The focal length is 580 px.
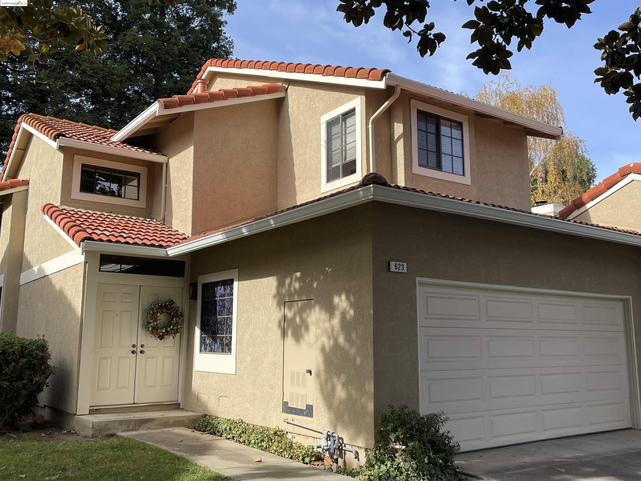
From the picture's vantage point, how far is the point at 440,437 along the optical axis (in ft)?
21.5

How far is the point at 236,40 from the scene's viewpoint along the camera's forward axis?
2888 centimetres

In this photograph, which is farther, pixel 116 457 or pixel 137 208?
pixel 137 208

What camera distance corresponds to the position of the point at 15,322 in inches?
533

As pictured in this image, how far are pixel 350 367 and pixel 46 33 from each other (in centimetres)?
493

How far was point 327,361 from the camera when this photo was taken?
299 inches

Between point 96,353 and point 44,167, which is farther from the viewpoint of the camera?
point 44,167

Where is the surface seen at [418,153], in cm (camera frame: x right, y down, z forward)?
(181, -162, 1073)

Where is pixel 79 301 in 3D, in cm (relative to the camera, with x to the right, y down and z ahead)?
(-418, 106, 1005)

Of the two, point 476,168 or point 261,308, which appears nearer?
point 261,308

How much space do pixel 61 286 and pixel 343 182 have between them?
18.7 feet

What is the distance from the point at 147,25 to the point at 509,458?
24.6 meters

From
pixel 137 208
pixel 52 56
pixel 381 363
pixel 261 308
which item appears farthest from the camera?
pixel 52 56

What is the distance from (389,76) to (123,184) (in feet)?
21.1

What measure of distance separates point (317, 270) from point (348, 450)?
2.36 m

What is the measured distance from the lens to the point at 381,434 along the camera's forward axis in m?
6.66

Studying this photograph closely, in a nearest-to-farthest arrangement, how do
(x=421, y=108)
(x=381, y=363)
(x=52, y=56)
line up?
(x=381, y=363), (x=421, y=108), (x=52, y=56)

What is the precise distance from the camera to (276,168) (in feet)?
41.2

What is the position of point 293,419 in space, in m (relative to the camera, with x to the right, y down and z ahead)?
(-0.38, 2.51, 8.14)

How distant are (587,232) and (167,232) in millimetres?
7506

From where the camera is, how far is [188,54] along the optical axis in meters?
26.5

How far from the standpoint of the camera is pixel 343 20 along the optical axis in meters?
5.05

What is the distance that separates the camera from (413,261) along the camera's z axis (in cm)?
748
